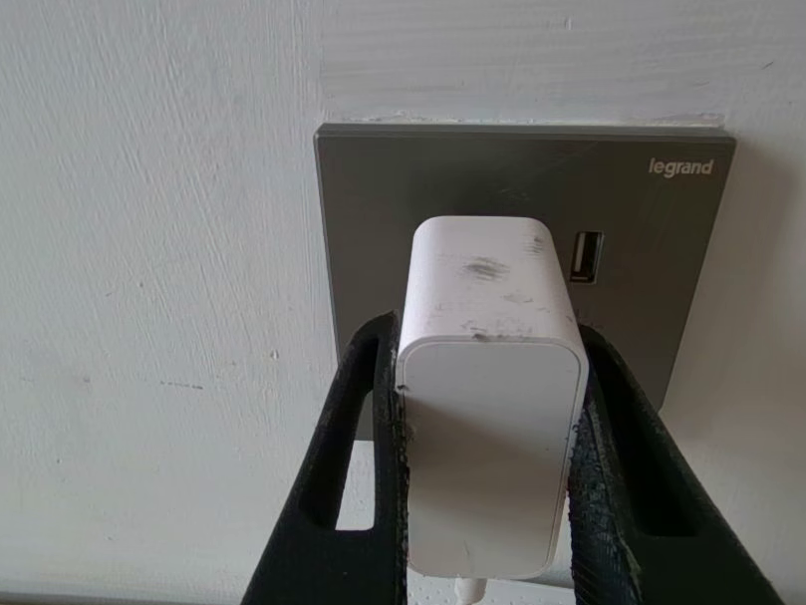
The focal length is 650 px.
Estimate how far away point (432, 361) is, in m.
0.102
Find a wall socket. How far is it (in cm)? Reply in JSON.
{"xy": [662, 246], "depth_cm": 13.9}
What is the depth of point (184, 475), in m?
0.207
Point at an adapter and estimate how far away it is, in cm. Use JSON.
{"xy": [486, 396], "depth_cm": 10.5}
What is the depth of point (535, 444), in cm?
11.1
